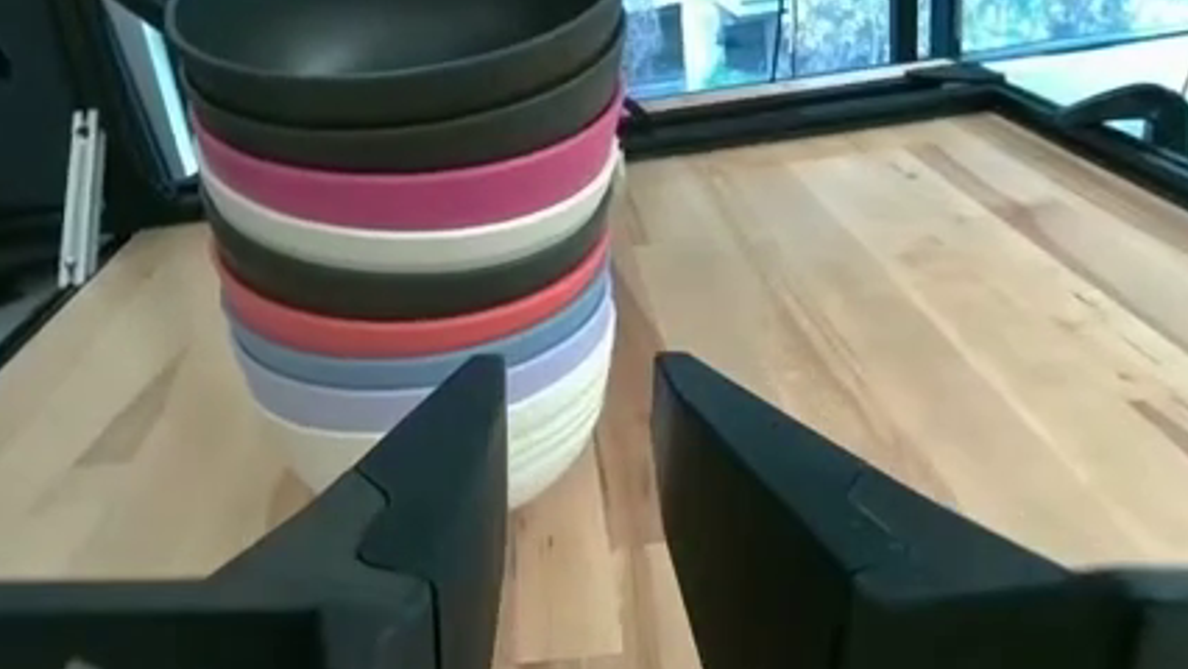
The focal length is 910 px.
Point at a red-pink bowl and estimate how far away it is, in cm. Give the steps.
Location: (467, 196)
Edges: (234, 189), (606, 157)
Apparent size = √((606 − 234)² + (189 − 157)²) = 373 px
True size ≈ 11.8 cm
Distance = focal length × true size / apparent size = 910 × 11.8 / 373 = 28.8 cm
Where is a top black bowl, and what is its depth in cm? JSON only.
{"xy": [391, 15], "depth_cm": 35.7}
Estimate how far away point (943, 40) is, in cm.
359.5
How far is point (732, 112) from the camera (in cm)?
81.2
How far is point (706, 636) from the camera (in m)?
0.087
